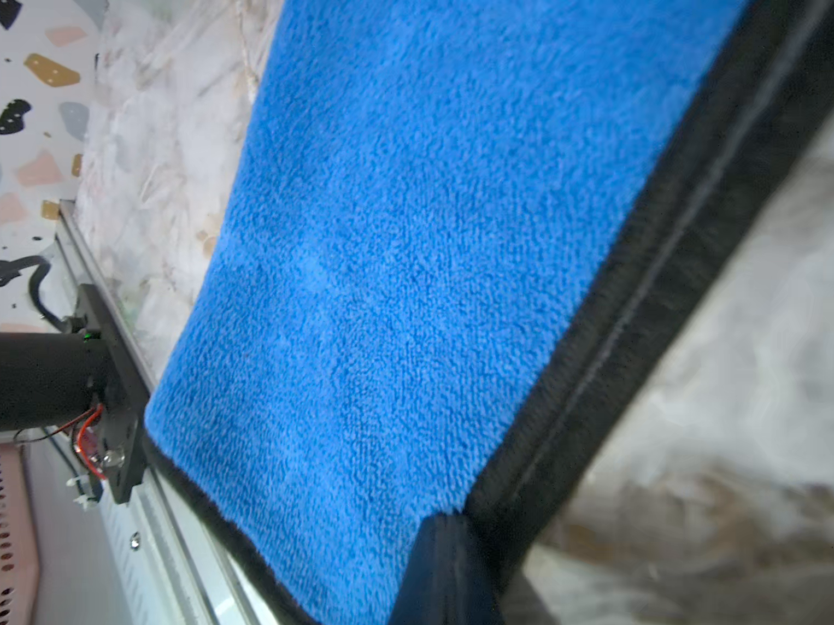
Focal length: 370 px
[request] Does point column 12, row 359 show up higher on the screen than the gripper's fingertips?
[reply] yes
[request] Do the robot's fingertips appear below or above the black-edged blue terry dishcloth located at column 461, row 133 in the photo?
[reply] below
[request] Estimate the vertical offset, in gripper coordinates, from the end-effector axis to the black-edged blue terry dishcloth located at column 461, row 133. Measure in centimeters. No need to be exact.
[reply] up: 9 cm
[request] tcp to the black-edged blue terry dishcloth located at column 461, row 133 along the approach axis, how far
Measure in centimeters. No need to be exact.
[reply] 4 cm
